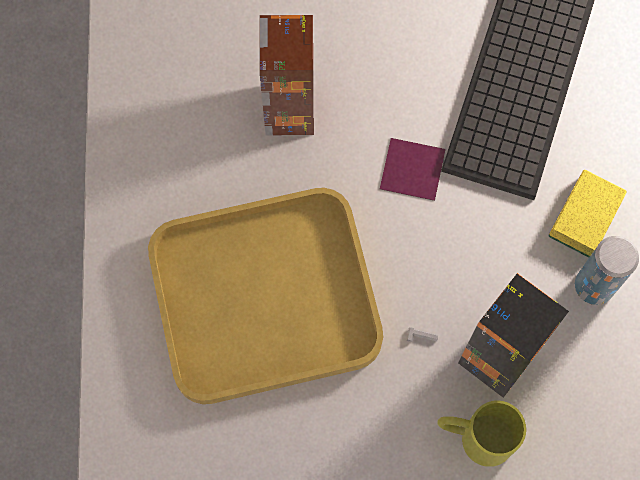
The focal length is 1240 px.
which farther the box @ column 511, row 334 vs the point at column 271, row 223 - the point at column 271, row 223
the tile @ column 412, row 169 camera depth - 1.67 m
the tray @ column 264, row 295 z distance from camera - 1.61 m
the point at column 142, row 113–the tray @ column 264, row 295 distance - 0.31 m
range to the sponge @ column 587, row 213 - 1.62 m
distance between the sponge @ column 587, row 213 and the box @ column 511, row 334 - 0.31 m
distance from camera to the point at column 339, row 206 - 1.65 m
distance from camera to the point at column 291, row 228 - 1.64 m
